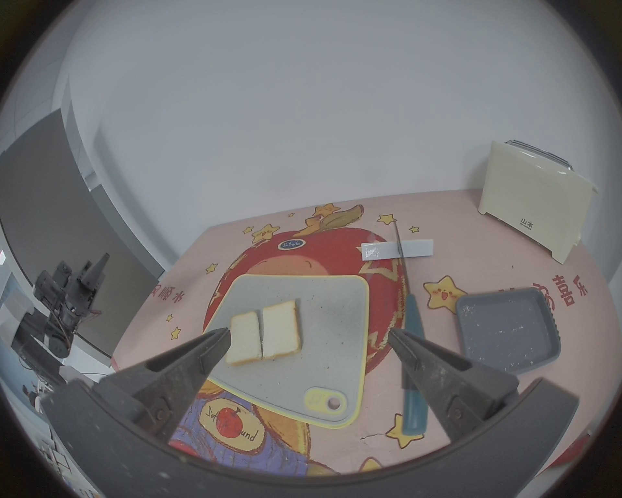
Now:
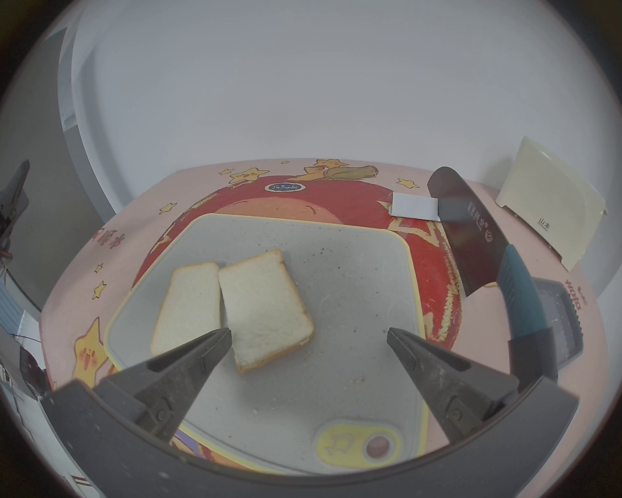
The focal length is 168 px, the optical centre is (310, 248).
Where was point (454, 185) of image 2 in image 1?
moved
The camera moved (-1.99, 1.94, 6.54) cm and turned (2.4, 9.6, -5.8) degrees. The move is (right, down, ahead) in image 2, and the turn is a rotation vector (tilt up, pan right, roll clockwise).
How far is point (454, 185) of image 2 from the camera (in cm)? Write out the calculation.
Same point in image 1: it moved, so can't triangulate
Depth by eye ≈ 12.9 cm
